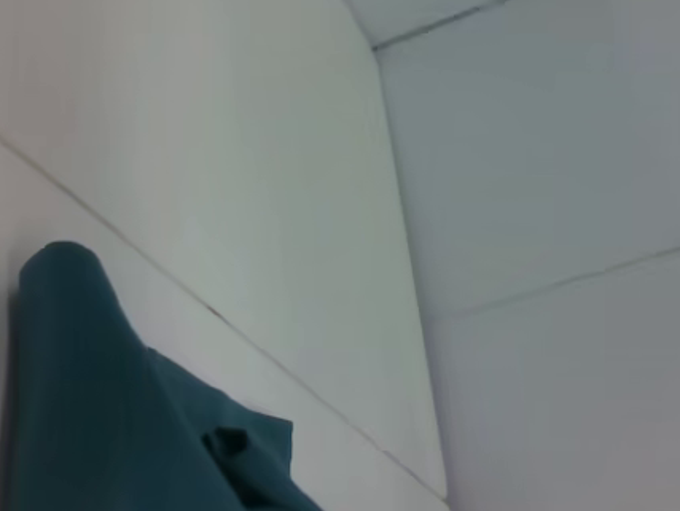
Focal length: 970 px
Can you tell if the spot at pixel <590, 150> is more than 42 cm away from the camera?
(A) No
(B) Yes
(B)
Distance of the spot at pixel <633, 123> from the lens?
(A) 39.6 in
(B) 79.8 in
(A)
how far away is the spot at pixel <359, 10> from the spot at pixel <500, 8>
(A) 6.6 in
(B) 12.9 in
(A)
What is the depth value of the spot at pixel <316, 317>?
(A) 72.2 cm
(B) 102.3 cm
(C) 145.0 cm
(A)
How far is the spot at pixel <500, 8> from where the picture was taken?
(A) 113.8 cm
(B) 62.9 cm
(A)
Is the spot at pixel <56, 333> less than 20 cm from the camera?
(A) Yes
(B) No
(B)
